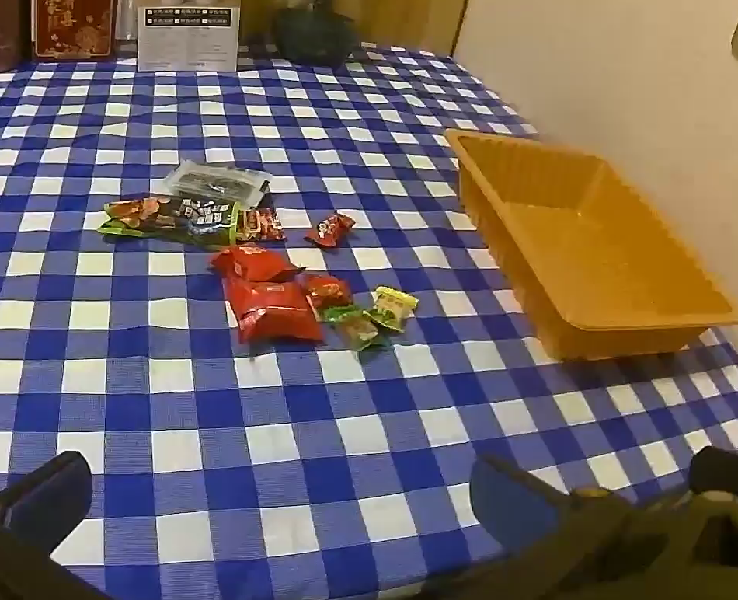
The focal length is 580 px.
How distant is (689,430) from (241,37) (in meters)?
0.794

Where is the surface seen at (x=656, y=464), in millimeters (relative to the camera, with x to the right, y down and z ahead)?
(214, 116, 376)

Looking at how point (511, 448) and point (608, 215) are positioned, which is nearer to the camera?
point (511, 448)

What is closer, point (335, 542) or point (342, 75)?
point (335, 542)

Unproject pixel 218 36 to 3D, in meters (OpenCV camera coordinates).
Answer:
(-0.184, -0.343, 0.680)

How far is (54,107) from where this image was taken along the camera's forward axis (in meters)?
0.565

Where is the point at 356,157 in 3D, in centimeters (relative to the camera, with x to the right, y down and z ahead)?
(-1.1, -15.0, 60.2)

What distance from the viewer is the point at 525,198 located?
1.981ft

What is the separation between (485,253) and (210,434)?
0.307 m

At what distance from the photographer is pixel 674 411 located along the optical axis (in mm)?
421

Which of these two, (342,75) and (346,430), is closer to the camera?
(346,430)

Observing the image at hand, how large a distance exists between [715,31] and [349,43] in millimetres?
505

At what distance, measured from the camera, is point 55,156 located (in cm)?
49.2

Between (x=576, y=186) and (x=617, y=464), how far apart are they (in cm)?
34.5

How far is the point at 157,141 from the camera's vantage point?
550 mm

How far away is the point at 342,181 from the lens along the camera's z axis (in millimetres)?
560

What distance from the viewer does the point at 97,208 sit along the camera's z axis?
1.475 feet

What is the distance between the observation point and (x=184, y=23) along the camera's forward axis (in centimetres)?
65.4

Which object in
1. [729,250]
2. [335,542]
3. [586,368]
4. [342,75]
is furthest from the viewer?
[342,75]

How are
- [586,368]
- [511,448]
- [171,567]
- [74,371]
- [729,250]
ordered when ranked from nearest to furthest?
[171,567]
[74,371]
[511,448]
[586,368]
[729,250]

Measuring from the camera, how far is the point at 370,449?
1.103 ft

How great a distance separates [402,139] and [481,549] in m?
0.485

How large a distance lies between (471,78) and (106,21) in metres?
0.566
